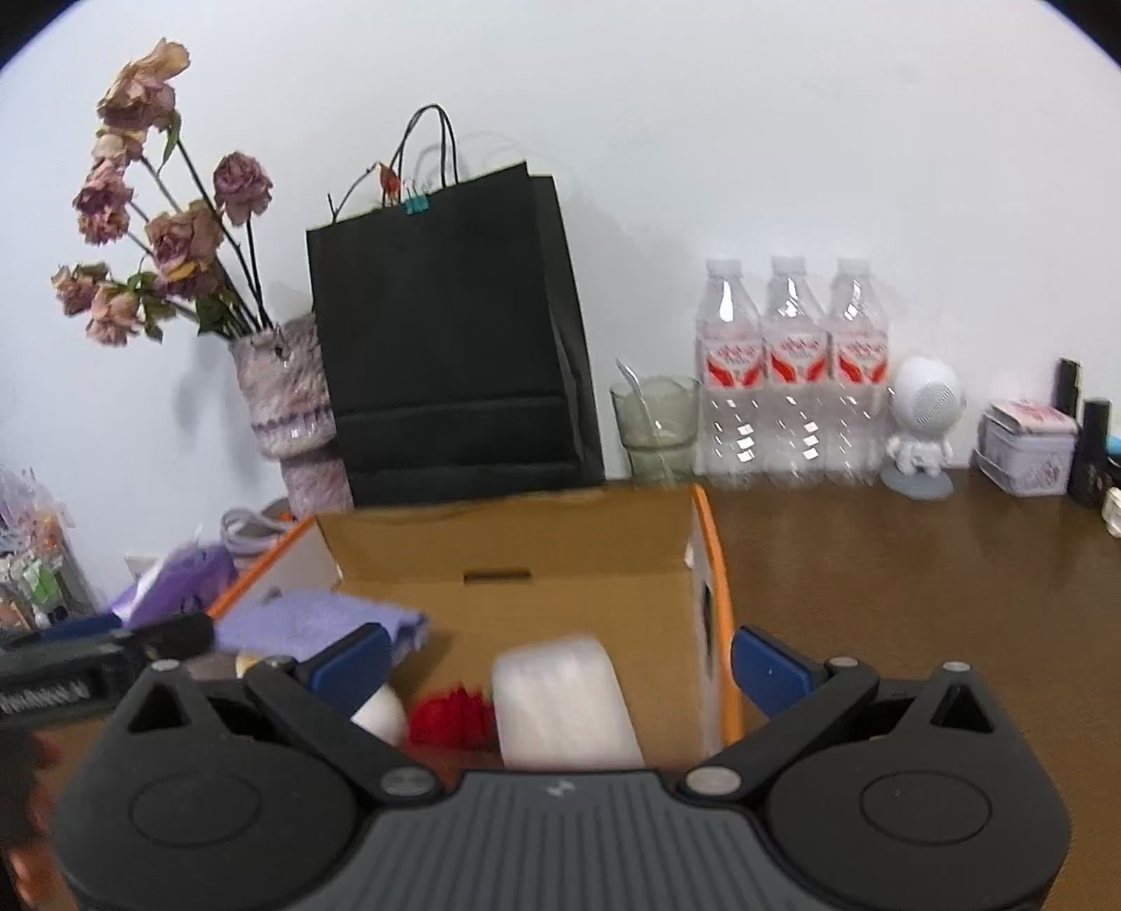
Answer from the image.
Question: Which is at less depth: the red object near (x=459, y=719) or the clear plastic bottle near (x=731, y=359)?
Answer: red object

